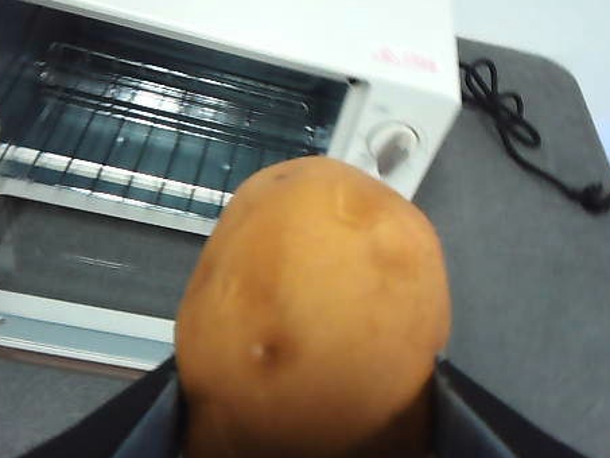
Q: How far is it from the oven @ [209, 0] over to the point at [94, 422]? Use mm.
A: 364 mm
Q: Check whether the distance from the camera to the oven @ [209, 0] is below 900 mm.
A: Yep
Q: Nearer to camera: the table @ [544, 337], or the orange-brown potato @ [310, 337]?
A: The orange-brown potato
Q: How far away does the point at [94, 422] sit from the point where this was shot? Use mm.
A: 96 mm
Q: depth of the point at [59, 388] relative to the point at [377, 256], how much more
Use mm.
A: 315 mm
